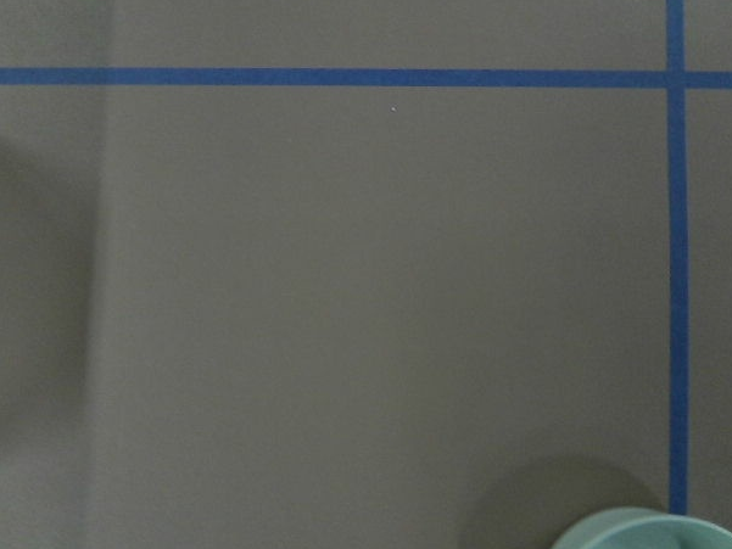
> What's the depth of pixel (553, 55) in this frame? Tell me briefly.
Somewhere near 0.323 m.
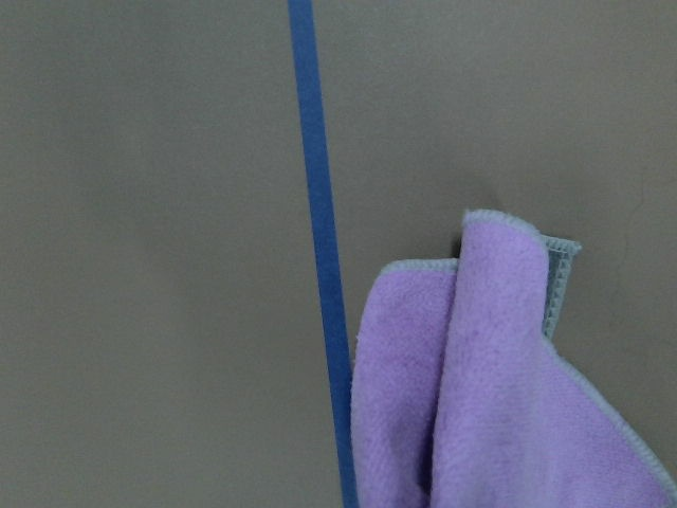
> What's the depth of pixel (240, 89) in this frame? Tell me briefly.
Somewhere near 0.204 m.
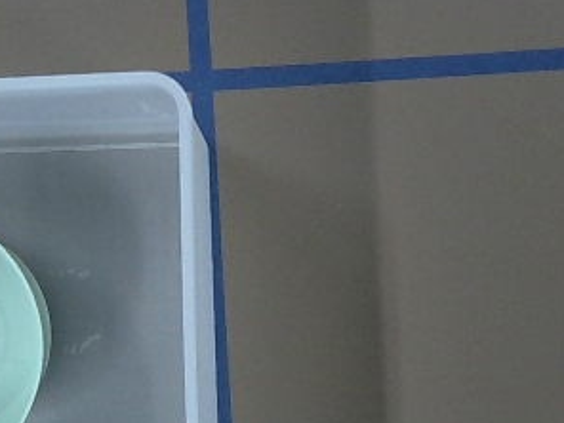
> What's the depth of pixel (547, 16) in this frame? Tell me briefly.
Somewhere near 0.401 m.
